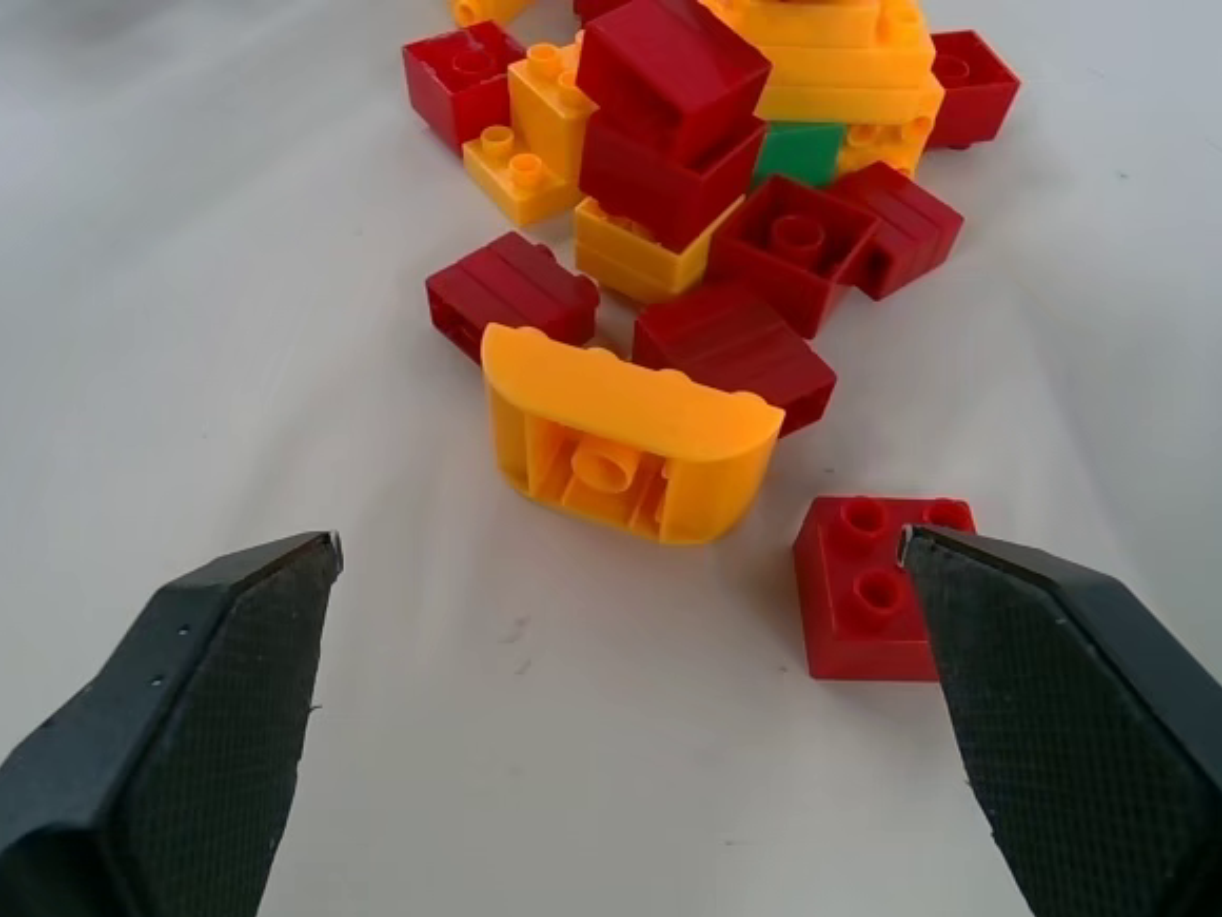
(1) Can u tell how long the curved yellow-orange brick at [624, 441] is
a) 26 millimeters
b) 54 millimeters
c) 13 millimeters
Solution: b
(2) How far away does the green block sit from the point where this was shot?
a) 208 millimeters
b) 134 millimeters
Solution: a
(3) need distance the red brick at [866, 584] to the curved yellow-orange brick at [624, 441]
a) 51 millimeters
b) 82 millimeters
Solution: a
